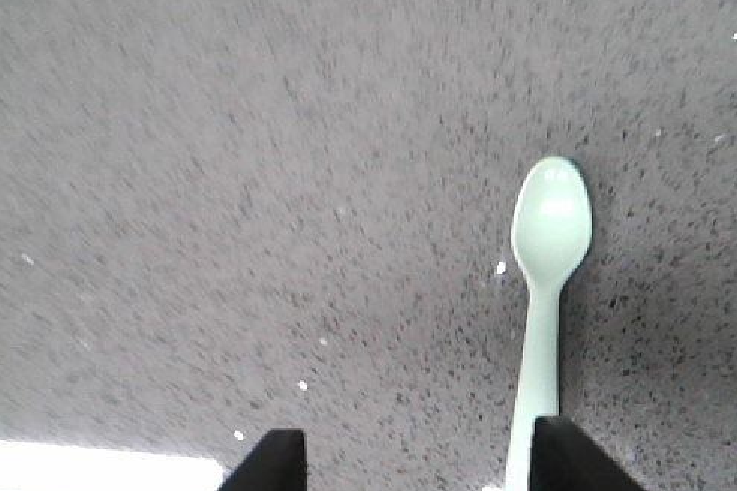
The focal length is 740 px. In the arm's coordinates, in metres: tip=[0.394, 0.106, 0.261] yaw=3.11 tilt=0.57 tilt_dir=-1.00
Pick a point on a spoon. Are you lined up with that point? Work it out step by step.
Spoon: at (552, 231)
Going straight down, the gripper lands at: (564, 395)
Error right in the image ~ -0.004 m
Error up in the image ~ 0.068 m
Image right, in the arm's axes = (cos(yaw), sin(yaw)) = (cos(3.11), sin(3.11)) = (-1.000, 0.032)
Image up, in the arm's axes = (-sin(yaw), cos(yaw)) = (-0.032, -1.000)
Move = error right * image right + error up * image up = -0.004 * (-1.000, 0.032) + 0.068 * (-0.032, -1.000) = (0.002, -0.068) m
Target = tip + move = (0.394, 0.106) + (0.002, -0.068) = (0.396, 0.038) m
Distance to move = sqrt(0.002**2 + (-0.068)**2) = 0.068 m
Lined up (within 0.02 m)? 0.068 >= 0.02, so no
